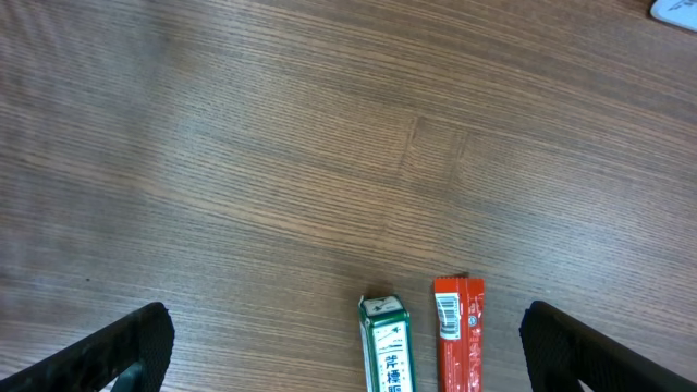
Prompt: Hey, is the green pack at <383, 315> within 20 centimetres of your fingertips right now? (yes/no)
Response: yes

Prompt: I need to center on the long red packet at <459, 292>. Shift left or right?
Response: right

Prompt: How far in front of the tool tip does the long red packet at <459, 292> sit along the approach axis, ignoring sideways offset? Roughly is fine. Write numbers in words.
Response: twelve centimetres

